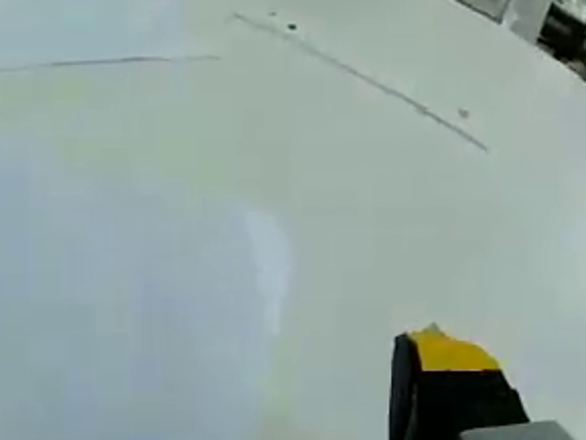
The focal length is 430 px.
**Question:** What is the distance between the camera and the point at x=374, y=147 (meters)? Answer in a sentence.
**Answer:** It's roughly 0.306 meters from the lens.

**Question:** Using depth, how far is the point at x=238, y=193 from the point at x=374, y=147 (meters)? Tell me briefly.
**Answer:** ~0.122 meters

**Question:** the depth at the point at x=96, y=374 (meters)? Tell me briefly.
**Answer:** 0.146 meters or so.

**Question:** Depth check: is the point at x=250, y=368 in front of the point at x=357, y=323 from the camera's point of view? Answer yes or no.
**Answer:** yes

